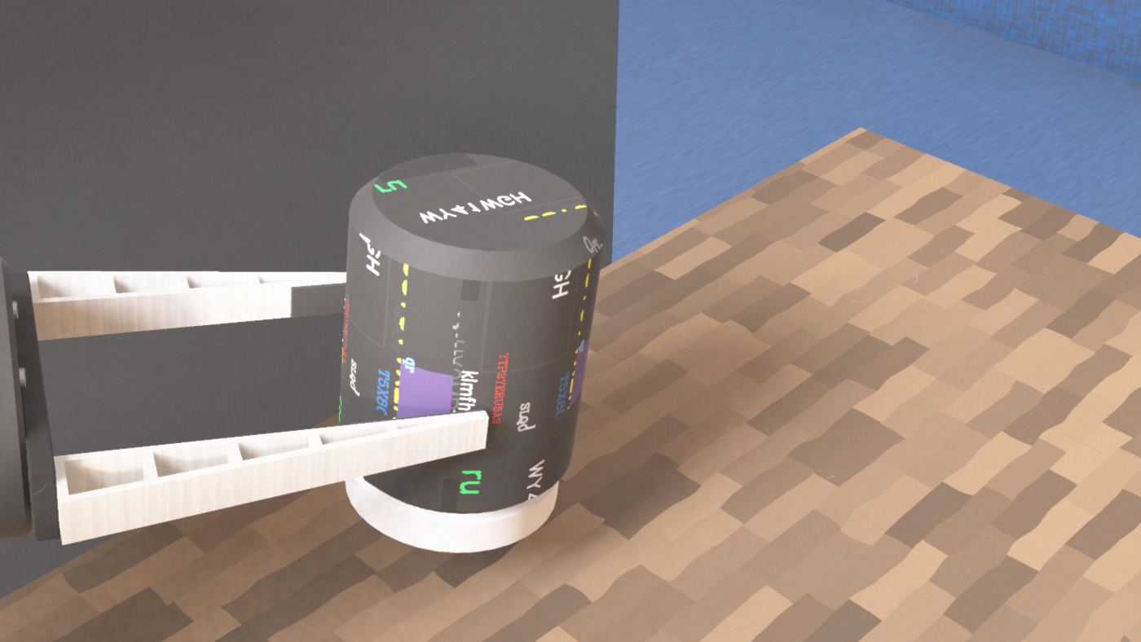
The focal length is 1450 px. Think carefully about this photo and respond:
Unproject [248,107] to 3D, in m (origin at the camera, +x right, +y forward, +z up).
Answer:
(-0.151, 0.684, 0.100)

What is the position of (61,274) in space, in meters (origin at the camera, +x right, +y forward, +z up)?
(-0.153, 0.438, 0.014)

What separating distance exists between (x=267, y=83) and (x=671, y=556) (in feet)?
1.08

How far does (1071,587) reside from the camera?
18.64 inches

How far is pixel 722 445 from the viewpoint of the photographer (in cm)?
53.2

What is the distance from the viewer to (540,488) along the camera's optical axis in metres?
0.44

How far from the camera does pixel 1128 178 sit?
210.5 cm

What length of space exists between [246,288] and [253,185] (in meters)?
0.27

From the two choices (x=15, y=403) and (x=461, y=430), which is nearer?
(x=15, y=403)

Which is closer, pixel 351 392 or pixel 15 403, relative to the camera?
pixel 15 403

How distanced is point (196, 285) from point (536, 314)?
0.12 meters

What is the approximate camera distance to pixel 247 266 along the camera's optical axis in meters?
0.72

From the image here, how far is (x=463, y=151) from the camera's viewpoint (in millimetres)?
803

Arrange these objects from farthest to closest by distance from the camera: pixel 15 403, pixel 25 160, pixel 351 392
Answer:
1. pixel 25 160
2. pixel 351 392
3. pixel 15 403

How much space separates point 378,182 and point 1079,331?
0.32 m

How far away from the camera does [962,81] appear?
2368 mm

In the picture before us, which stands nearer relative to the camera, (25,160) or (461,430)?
(461,430)

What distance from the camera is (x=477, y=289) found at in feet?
1.27

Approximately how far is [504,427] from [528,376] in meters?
0.02

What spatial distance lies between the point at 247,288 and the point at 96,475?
0.09 meters

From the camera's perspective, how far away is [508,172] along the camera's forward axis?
1.418ft

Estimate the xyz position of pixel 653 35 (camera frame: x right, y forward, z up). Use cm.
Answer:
(14.3, 251.2, 49.3)

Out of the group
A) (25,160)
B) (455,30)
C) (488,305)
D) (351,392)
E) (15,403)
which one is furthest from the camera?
(455,30)
